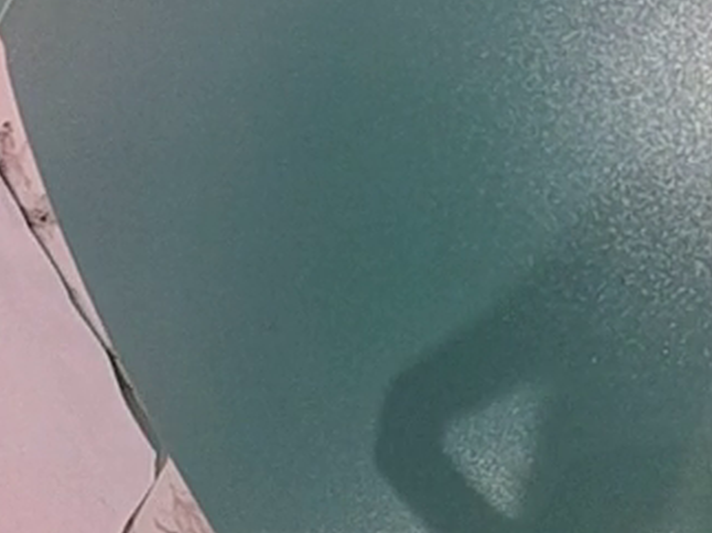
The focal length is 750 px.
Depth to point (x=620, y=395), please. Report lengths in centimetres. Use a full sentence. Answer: The distance from the camera to point (x=620, y=395) is 10.6 centimetres.
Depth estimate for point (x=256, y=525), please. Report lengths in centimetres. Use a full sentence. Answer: From where the picture was taken, point (x=256, y=525) is about 15.0 centimetres away.
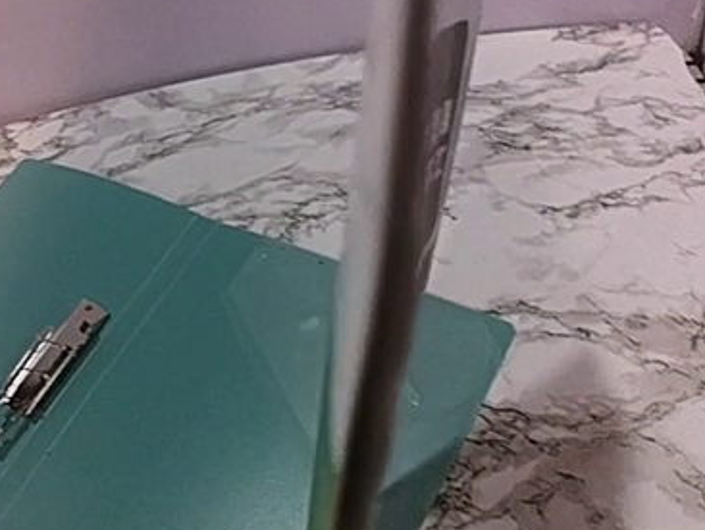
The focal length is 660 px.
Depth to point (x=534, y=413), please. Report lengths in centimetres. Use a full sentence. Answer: The distance from the camera to point (x=534, y=413) is 36.5 centimetres.
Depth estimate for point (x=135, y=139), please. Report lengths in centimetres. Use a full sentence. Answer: From where the picture was taken, point (x=135, y=139) is about 57.5 centimetres away.
